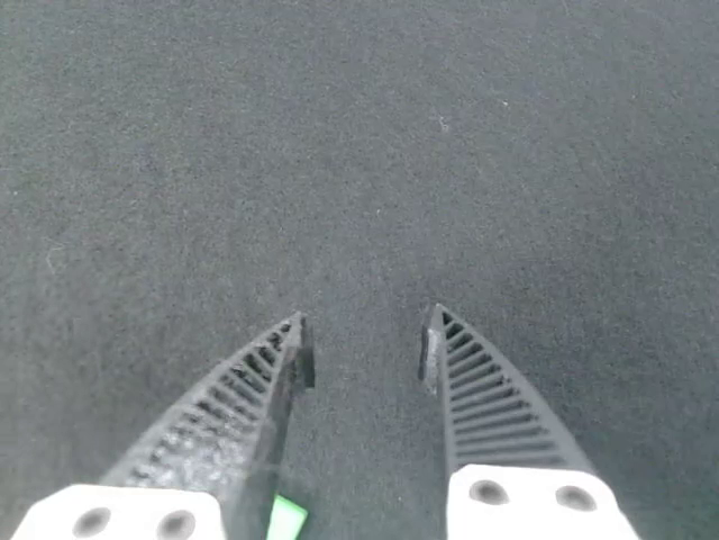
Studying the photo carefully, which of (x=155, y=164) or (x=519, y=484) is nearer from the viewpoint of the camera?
(x=519, y=484)

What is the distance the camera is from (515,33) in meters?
0.217

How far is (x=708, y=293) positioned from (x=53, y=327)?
0.235m

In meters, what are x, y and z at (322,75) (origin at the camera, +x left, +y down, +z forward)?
(0.013, -0.080, 0.219)

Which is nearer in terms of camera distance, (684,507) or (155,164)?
(684,507)

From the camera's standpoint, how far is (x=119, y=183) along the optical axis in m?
0.211

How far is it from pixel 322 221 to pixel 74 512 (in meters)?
0.137

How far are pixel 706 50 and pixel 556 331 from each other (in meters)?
0.136

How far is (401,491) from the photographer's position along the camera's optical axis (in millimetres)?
163

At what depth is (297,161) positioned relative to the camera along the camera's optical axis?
206mm

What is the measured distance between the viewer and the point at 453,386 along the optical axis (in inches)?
4.15

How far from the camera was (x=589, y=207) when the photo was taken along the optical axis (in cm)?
18.8

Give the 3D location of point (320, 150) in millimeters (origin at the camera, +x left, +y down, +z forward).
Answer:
(13, -46, 207)

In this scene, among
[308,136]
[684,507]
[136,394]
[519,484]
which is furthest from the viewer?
[308,136]

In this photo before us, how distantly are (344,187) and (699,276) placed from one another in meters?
0.130

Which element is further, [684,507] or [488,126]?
[488,126]

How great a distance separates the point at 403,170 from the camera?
0.200 m

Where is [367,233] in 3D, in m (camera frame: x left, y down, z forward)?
(-0.006, -0.011, 0.193)

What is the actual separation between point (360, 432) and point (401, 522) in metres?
0.029

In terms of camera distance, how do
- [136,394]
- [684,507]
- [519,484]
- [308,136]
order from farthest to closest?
[308,136] → [136,394] → [684,507] → [519,484]

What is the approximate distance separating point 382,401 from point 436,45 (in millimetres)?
149

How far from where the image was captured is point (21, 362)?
0.620 feet

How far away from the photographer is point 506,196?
193mm
